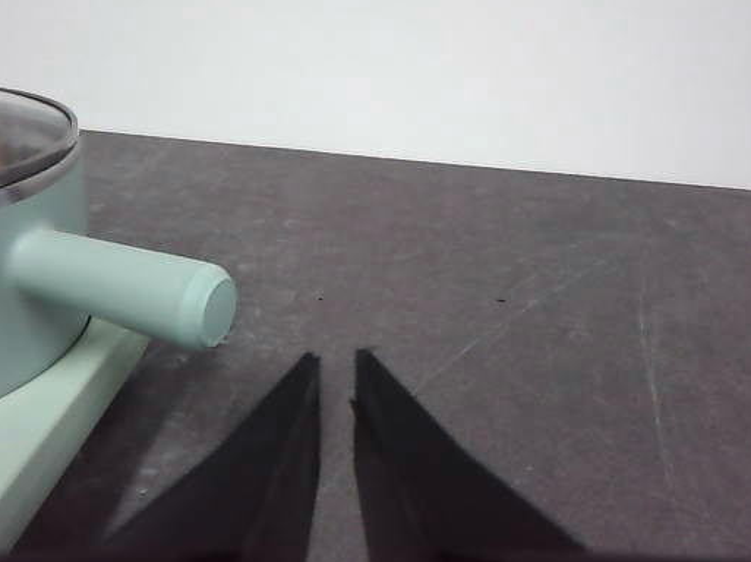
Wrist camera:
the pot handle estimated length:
87 mm.
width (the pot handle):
28 mm.
